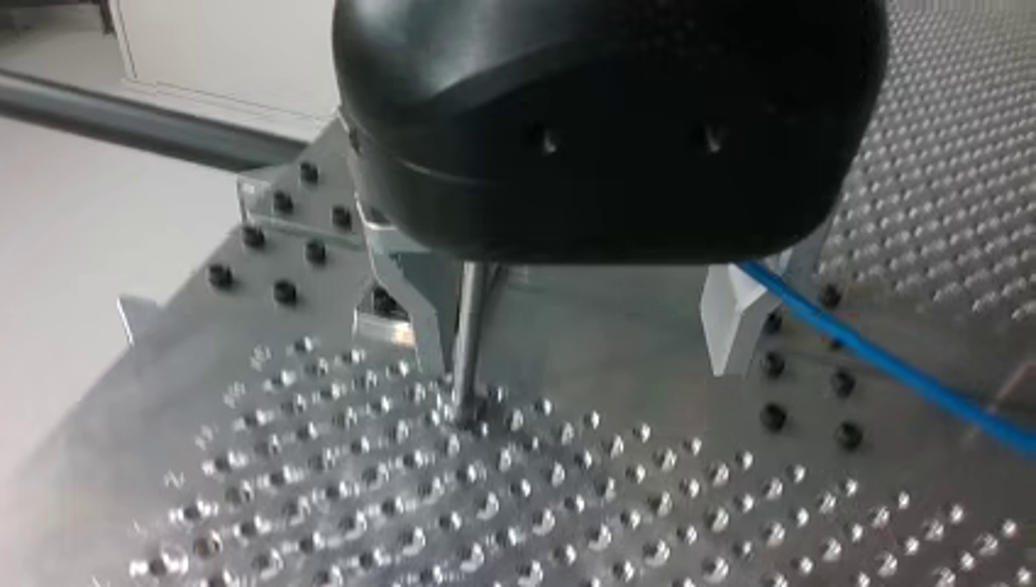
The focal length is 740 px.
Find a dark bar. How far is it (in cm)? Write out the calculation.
Location: (108, 118)
Opposite edges: (143, 148), (152, 109)
Size in the image = √((152 − 143)² + (148 − 109)²) = 40 px
Physical size ≈ 2.4 cm
Distance = focal length × physical size / size in the image = 740 × 2.4 / 40 = 44.4 cm
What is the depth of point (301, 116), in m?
1.730
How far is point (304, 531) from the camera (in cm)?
24.5
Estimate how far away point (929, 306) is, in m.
0.377
